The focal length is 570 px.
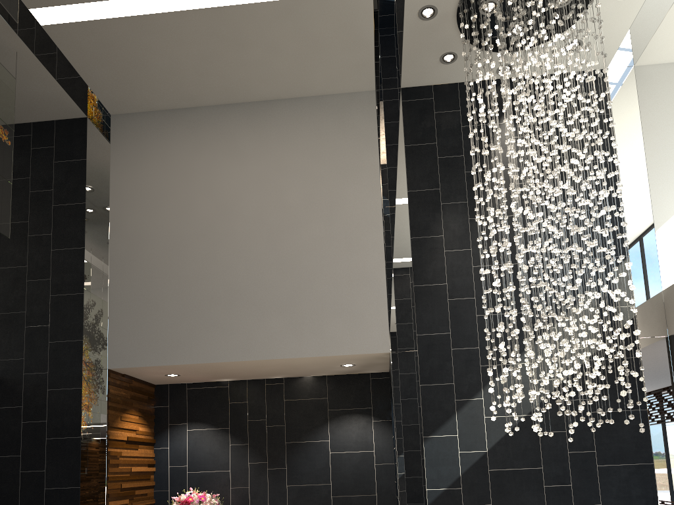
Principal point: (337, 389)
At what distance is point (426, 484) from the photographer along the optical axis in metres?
6.00

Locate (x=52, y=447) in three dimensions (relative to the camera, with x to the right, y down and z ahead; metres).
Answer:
(-3.20, 0.66, 6.39)

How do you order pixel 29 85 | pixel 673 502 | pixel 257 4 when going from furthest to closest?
pixel 29 85 → pixel 673 502 → pixel 257 4

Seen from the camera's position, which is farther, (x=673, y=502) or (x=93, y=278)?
(x=93, y=278)

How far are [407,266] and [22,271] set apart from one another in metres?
4.52

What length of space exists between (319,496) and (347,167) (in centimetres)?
405

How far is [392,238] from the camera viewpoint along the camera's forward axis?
6.39 m

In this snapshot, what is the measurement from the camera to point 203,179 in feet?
21.9

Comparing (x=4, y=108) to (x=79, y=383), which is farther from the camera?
(x=79, y=383)

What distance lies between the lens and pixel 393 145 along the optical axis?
21.5 feet

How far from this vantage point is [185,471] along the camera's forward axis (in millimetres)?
7540

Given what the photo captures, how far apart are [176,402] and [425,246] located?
152 inches

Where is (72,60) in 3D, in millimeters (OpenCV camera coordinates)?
(-2785, -3458, 5967)

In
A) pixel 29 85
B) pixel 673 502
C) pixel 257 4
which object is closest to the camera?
pixel 257 4

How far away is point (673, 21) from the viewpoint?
5.79 meters

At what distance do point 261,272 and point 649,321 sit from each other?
4.25 m

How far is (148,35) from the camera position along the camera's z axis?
5672 millimetres

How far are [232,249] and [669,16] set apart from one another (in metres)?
5.11

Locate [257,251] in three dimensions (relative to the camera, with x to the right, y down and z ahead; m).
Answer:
(-0.92, -1.57, 6.50)

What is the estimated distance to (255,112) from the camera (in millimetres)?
6741

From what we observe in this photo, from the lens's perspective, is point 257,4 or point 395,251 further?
point 395,251

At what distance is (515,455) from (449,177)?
3.19 m

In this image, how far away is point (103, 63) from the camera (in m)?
6.04
